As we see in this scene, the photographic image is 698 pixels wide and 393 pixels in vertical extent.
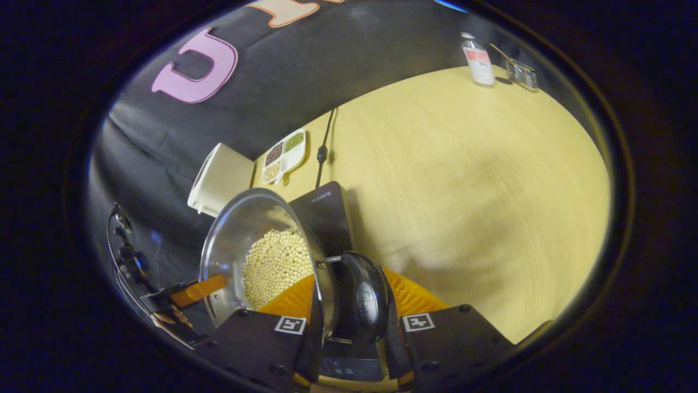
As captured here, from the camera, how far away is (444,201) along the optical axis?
20.7cm

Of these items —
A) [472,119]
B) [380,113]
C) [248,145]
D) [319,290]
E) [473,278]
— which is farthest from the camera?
[248,145]

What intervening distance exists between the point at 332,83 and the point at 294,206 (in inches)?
14.68

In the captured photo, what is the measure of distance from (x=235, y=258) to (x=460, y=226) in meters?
0.360

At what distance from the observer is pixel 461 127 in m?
0.231

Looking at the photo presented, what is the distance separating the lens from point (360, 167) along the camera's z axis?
0.302 metres

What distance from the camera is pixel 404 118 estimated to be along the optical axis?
0.302 m

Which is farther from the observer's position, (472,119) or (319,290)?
(472,119)

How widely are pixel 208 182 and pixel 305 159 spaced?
264 millimetres

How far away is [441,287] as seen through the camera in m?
0.163

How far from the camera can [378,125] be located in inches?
12.91

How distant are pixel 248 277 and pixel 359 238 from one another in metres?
0.216

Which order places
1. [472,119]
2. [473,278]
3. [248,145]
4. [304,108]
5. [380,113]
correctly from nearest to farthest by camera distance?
[473,278] < [472,119] < [380,113] < [304,108] < [248,145]

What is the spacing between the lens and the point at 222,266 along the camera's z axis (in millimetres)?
237

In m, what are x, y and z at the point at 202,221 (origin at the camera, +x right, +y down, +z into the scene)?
(-0.583, 0.092, 0.502)

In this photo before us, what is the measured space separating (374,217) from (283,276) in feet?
0.538

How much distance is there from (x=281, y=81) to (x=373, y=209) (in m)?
0.410

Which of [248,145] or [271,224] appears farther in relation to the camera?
[248,145]

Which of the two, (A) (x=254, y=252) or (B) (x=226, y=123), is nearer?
(A) (x=254, y=252)

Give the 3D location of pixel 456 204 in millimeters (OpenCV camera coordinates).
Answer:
(137, 5, 197)

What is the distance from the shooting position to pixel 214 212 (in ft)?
1.206

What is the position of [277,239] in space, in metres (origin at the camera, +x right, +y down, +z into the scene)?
(-0.108, 0.066, 0.238)

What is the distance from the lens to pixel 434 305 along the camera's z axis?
77mm
